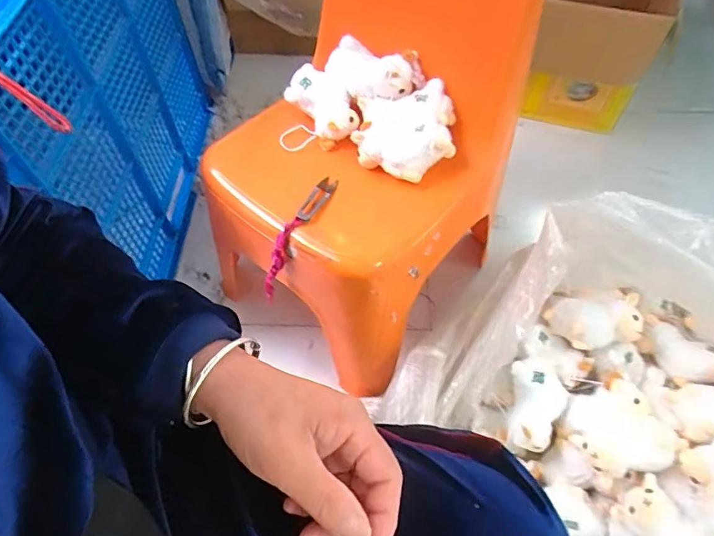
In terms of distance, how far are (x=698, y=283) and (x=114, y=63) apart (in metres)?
0.847

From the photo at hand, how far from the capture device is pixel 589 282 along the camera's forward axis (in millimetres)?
672

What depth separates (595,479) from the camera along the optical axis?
660 mm

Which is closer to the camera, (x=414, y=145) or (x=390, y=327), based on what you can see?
(x=414, y=145)

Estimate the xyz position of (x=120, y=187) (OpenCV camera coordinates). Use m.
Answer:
(-0.371, -0.126, 0.735)

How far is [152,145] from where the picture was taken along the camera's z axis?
2.732 feet

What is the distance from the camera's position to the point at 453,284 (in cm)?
90.8

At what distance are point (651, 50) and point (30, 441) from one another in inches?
47.92

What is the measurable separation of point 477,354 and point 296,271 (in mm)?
265

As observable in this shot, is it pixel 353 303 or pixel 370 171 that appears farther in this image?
pixel 370 171

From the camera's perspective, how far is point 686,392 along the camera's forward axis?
690 millimetres

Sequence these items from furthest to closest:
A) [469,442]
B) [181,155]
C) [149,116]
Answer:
[181,155] → [149,116] → [469,442]

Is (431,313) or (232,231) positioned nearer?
(232,231)

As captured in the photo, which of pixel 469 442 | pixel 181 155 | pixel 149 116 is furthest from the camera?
pixel 181 155

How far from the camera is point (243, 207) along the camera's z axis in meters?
0.608

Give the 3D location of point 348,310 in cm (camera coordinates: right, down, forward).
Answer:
(-1.2, 5.3, 61.0)

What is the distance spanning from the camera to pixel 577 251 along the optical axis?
2.067 feet

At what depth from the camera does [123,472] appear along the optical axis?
1.066 feet

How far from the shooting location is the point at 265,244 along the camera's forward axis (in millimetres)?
606

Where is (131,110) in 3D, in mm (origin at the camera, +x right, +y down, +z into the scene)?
(-370, -258, 766)

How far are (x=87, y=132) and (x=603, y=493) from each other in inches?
33.75

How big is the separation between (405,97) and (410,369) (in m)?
0.373

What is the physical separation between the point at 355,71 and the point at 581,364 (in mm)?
536
